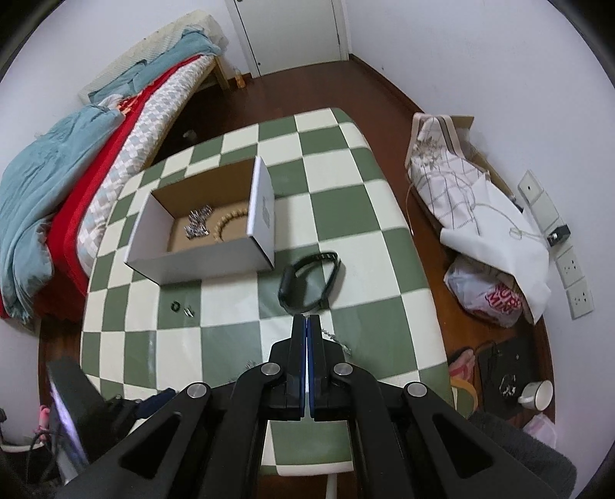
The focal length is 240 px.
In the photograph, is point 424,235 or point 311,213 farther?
point 424,235

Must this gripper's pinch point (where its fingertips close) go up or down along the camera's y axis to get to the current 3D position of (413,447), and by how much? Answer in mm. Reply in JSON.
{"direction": "down", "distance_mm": 18}

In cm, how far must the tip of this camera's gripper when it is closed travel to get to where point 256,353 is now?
13.1

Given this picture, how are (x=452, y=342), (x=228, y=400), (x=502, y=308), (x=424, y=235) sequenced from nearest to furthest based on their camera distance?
(x=228, y=400), (x=502, y=308), (x=452, y=342), (x=424, y=235)

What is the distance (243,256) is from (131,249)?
0.157 m

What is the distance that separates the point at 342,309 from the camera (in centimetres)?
23.9

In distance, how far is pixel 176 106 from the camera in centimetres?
79.4

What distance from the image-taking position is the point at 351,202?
29.7cm

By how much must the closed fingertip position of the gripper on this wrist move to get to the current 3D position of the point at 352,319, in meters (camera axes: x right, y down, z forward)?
(0.046, 0.023, 0.103)

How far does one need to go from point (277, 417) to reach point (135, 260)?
0.260 meters

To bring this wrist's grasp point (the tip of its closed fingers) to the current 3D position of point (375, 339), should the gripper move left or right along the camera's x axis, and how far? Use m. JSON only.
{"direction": "right", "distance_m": 0.068}

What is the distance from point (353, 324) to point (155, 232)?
29.5 cm

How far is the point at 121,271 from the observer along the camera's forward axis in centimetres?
32.4

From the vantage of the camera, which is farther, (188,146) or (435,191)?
(188,146)

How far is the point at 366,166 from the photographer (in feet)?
1.058

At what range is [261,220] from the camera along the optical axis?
0.797ft

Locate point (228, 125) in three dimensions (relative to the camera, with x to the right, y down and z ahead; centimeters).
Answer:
(-51.5, -89.6, 132.4)

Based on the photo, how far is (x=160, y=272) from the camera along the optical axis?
25.9cm

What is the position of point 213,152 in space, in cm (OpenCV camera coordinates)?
(-18.6, -21.8, 41.4)

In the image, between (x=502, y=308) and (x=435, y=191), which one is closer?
(x=502, y=308)

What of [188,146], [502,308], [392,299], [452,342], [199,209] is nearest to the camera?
[392,299]

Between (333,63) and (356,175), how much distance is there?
7.320 ft

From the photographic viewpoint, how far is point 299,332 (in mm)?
104

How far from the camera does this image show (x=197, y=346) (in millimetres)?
246

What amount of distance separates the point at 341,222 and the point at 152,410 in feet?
1.012

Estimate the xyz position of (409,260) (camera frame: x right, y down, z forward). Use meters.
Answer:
(0.116, -0.001, 0.249)
